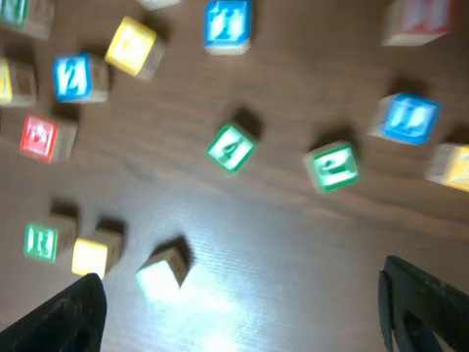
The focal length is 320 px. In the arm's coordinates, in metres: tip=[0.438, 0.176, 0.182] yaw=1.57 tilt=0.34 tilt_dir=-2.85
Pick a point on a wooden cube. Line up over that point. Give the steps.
Wooden cube: at (464, 169)
Going straight down, the gripper lands at: (255, 192)
Offset right in the picture ≈ 0.153 m
Offset up in the picture ≈ 0.024 m
Picture right, in the arm's axes = (cos(yaw), sin(yaw)) = (cos(1.57), sin(1.57)) = (0.001, 1.000)
Picture up, in the arm's axes = (-sin(yaw), cos(yaw)) = (-1.000, 0.001)
Move = offset right · picture right + offset up · picture up = 0.153 · (0.001, 1.000) + 0.024 · (-1.000, 0.001) = (-0.024, 0.153) m
New position = tip + move = (0.438, 0.176) + (-0.024, 0.153) = (0.414, 0.329) m
Distance to move = √((-0.024)² + 0.153²) = 0.155 m
Lined up already (within 0.02 m)? 0.155 ≥ 0.02, so no
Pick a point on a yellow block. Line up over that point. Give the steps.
Yellow block: at (134, 37)
Going straight down, the gripper lands at: (255, 192)
Offset right in the picture ≈ -0.091 m
Offset up in the picture ≈ 0.123 m
Picture right, in the arm's axes = (cos(yaw), sin(yaw)) = (cos(1.57), sin(1.57)) = (0.001, 1.000)
Picture up, in the arm's axes = (-sin(yaw), cos(yaw)) = (-1.000, 0.001)
Move = offset right · picture right + offset up · picture up = -0.091 · (0.001, 1.000) + 0.123 · (-1.000, 0.001) = (-0.123, -0.091) m
New position = tip + move = (0.438, 0.176) + (-0.123, -0.091) = (0.315, 0.085) m
Distance to move = √((-0.123)² + (-0.091)²) = 0.153 m
Lined up already (within 0.02 m)? 0.153 ≥ 0.02, so no
